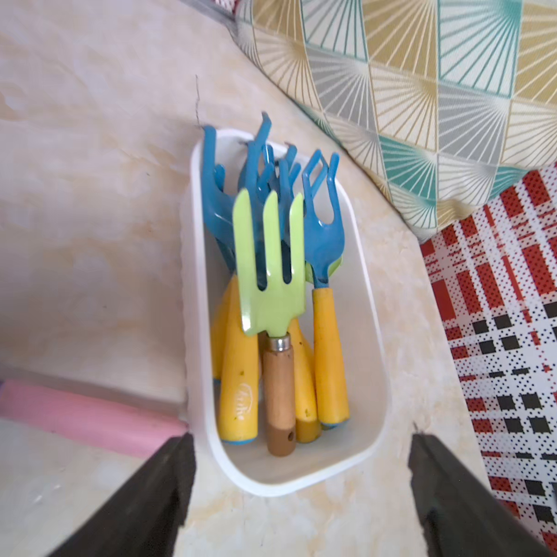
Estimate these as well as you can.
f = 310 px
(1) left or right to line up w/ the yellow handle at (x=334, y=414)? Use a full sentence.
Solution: To bring the tool in line with the yellow handle at (x=334, y=414), nudge it right.
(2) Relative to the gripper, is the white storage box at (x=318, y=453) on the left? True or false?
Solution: False
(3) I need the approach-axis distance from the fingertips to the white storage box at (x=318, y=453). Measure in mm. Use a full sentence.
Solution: For the fingertips to be even with the white storage box at (x=318, y=453), the arm must advance 94 mm.
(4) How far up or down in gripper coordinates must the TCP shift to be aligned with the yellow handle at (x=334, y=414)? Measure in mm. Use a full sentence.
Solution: The up/down offset of the yellow handle at (x=334, y=414) from the tool axis, in the gripper's own frame, is 113 mm down.
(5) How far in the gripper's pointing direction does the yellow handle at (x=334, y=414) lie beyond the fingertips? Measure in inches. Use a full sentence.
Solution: To be level with the yellow handle at (x=334, y=414), the gripper must still advance 4.3 in.
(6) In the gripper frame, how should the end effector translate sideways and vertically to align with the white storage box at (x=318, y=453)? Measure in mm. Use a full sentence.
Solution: The sideways and vertical offset from the gripper's axis to the white storage box at (x=318, y=453) is 14 mm right and 134 mm down.
